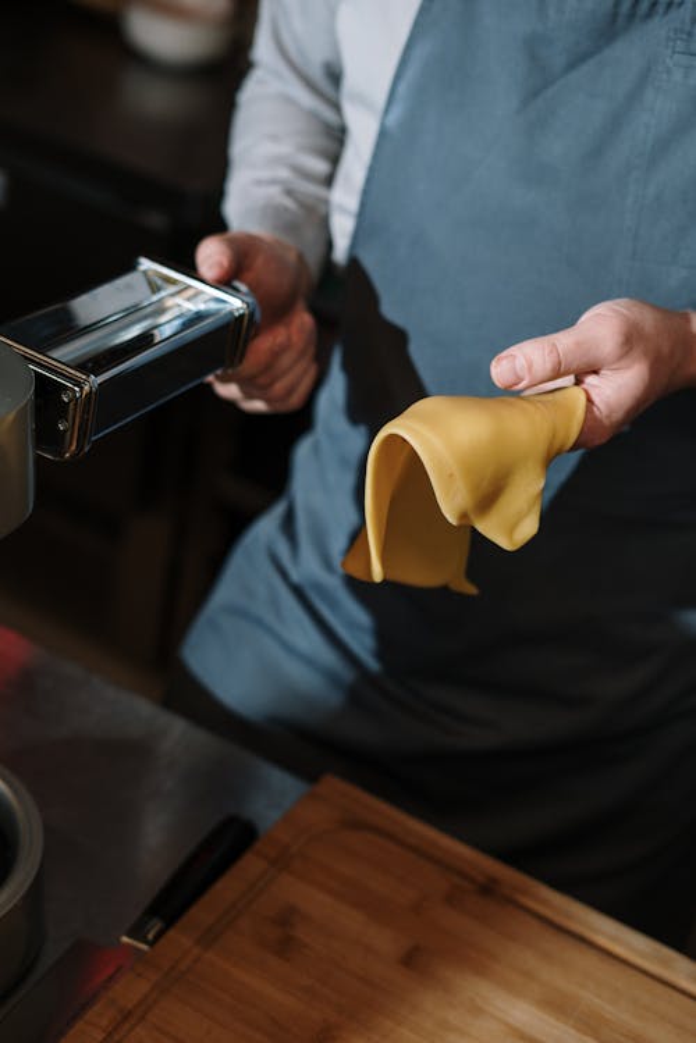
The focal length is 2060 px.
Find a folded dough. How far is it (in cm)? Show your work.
Location: (457, 481)
Opposite edges: (348, 573), (576, 387)
Size in the image = sqrt((576 - 348)**2 + (573 - 387)**2) = 294 px
Real size ~ 16.9 cm
Depth = focal length * real size / size in the image = 2060 * 16.9 / 294 = 118.4 cm
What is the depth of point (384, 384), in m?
1.543
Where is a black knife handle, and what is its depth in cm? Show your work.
Location: (192, 879)
Opposite edges: (131, 944), (247, 821)
Size in the image = sqrt((247 - 131)**2 + (944 - 821)**2) = 169 px
Real size ~ 10.5 cm
Depth = focal length * real size / size in the image = 2060 * 10.5 / 169 = 128.0 cm
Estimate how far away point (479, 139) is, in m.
1.431
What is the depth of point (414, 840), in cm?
130.5
